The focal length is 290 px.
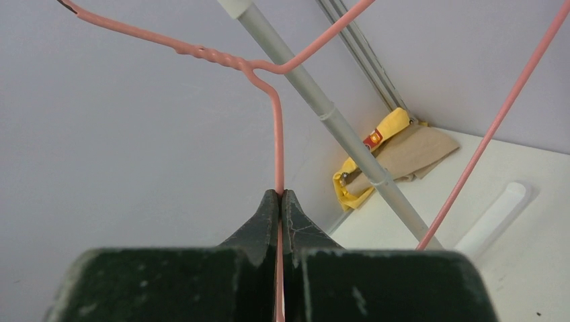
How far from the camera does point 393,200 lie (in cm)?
37.6

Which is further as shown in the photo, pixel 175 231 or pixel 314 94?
pixel 175 231

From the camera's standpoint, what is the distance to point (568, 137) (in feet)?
1.502

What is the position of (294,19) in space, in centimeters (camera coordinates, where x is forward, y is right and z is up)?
(61.6, 2.4, 30.5)

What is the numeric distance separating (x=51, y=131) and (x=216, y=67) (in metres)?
0.321

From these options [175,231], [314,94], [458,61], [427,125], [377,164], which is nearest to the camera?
[314,94]

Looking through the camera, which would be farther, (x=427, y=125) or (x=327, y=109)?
(x=427, y=125)

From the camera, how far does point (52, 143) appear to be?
52.3cm

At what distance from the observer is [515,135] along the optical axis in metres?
0.539

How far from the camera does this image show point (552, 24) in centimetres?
35.3

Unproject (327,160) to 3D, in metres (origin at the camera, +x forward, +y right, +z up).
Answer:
(0.752, 0.112, 0.004)

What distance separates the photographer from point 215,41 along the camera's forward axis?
1.882 ft

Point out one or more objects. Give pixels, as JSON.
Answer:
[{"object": "wire", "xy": [277, 134]}]

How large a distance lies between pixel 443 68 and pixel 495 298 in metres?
0.399

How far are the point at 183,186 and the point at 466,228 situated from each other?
558 mm

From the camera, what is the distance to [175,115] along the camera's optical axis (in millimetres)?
586

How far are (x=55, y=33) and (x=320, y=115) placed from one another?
48.2 centimetres

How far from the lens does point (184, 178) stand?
2.064ft
